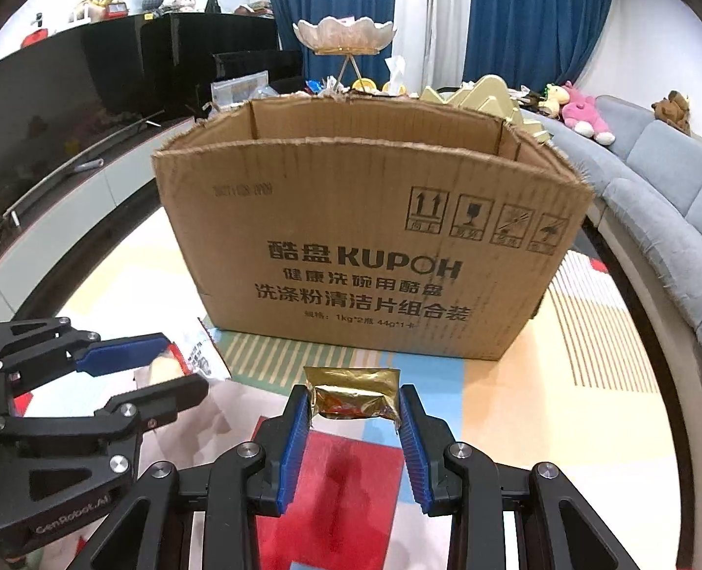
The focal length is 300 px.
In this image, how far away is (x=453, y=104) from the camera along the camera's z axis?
11.15 inches

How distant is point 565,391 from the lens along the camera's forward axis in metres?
0.187

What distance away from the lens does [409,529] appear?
0.125 meters

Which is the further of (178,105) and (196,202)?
(178,105)

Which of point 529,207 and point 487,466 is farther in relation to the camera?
point 529,207

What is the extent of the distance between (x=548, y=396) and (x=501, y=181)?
172mm

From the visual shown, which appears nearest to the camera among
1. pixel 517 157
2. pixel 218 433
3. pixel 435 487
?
pixel 435 487

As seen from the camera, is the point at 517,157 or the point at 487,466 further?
the point at 517,157

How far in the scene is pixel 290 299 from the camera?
188 millimetres

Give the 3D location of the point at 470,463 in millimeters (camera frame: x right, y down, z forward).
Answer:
(32, 47, 66)

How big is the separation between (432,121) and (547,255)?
15.7 cm

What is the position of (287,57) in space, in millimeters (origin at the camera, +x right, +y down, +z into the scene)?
(-484, -1782, 1816)

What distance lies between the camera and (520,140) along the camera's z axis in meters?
0.191

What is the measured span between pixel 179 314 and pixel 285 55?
2.392 metres

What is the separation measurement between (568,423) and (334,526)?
0.182 meters

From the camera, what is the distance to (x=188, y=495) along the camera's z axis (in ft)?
0.188

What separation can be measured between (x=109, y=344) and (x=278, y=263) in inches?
4.14

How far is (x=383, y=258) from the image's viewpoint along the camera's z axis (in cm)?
15.4

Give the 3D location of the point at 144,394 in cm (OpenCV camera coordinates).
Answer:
(-8.7, 4.4, 9.9)

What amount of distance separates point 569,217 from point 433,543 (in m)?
0.187

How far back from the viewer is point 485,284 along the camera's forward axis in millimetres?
156

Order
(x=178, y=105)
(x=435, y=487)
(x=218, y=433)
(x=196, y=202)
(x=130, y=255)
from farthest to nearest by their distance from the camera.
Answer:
(x=178, y=105) > (x=130, y=255) > (x=218, y=433) > (x=196, y=202) > (x=435, y=487)

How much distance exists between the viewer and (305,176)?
128mm
